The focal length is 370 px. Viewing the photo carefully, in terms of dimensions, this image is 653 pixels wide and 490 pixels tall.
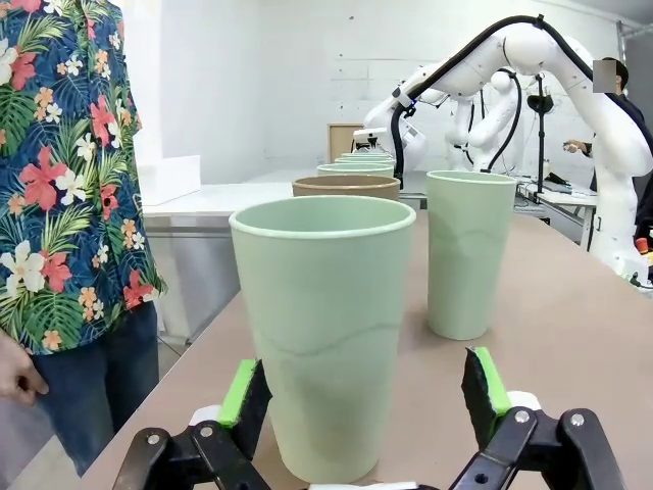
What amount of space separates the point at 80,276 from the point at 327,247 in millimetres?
469

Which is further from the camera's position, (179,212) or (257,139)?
(257,139)

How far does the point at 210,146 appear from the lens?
2.277m

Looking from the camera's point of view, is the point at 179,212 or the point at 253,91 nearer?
the point at 179,212

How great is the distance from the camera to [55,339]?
1.355 ft

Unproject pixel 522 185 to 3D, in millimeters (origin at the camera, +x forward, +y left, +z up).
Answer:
(2248, -1325, 446)

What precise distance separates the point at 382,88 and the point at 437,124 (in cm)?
69.4

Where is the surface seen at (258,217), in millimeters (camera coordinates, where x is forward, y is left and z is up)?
(185, 35, 17)

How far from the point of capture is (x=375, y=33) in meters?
3.151

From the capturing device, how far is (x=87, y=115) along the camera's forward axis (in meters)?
0.447

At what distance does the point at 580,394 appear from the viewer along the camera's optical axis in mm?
244

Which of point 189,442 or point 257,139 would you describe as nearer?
point 189,442

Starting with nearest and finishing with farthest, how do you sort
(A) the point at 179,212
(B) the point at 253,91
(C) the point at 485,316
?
(C) the point at 485,316, (A) the point at 179,212, (B) the point at 253,91

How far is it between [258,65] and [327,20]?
823mm

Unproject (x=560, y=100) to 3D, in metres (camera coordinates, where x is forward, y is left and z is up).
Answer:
(2.806, -2.200, 1.421)

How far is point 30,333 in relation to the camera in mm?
391

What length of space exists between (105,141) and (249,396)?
54.4cm

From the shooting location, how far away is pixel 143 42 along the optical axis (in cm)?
154.0

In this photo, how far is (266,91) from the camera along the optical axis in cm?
334.6

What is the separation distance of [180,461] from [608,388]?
0.335 metres

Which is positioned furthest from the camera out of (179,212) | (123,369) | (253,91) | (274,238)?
(253,91)

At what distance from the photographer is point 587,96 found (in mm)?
601

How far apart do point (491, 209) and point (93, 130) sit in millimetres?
544
